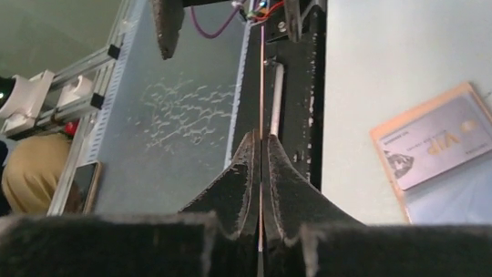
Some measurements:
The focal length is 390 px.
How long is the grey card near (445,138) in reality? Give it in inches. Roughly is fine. About 3 in
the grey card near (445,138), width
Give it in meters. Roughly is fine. About 0.06 m
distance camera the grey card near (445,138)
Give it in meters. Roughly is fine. About 0.35 m
